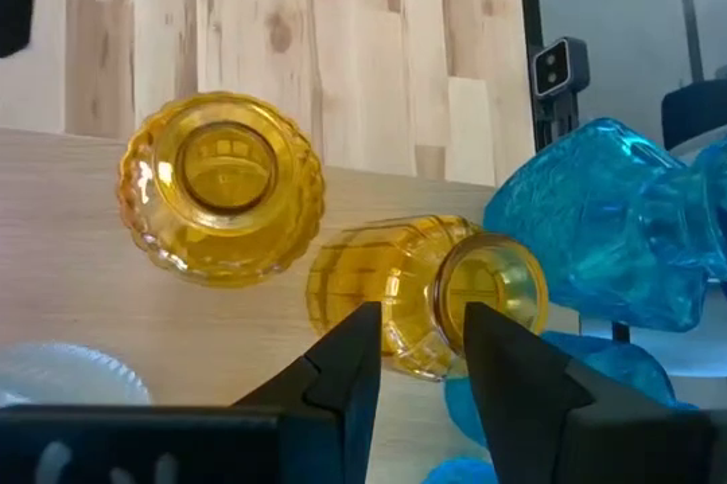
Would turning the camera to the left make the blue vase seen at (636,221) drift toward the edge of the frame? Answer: yes
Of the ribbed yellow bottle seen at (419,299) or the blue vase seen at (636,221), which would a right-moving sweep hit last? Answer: the blue vase
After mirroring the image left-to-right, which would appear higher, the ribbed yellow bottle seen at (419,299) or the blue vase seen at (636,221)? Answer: the blue vase
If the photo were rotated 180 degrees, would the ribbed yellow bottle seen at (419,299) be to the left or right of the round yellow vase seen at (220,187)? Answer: left
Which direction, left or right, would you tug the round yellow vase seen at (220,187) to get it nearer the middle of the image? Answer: right
